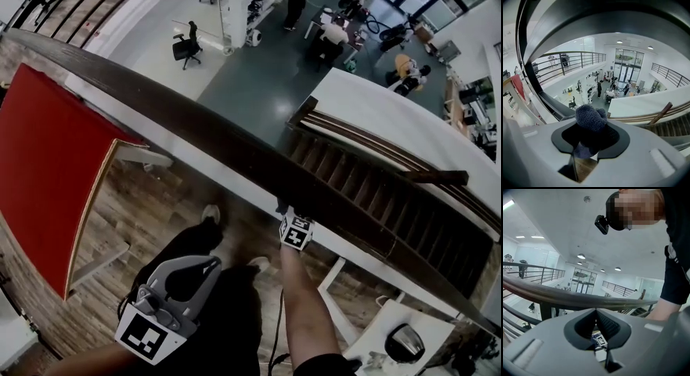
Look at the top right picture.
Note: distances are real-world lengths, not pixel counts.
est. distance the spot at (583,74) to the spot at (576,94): 3.25 metres
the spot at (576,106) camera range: 4.20 metres
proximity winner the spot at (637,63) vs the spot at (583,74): the spot at (583,74)
